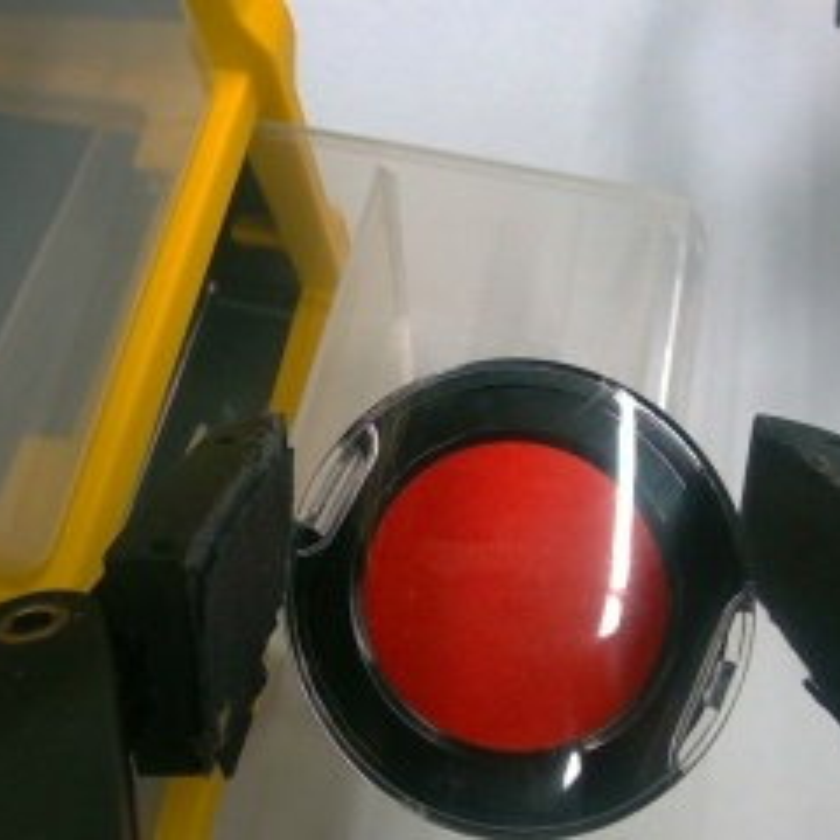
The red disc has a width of 34mm.
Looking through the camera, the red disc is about 87mm away.
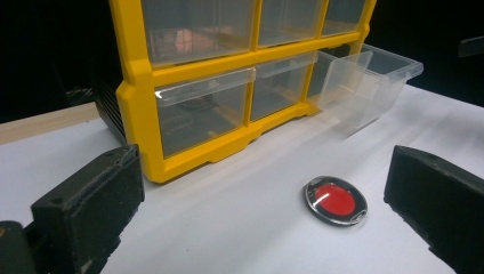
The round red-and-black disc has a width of 63mm.
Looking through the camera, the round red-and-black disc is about 255mm away.
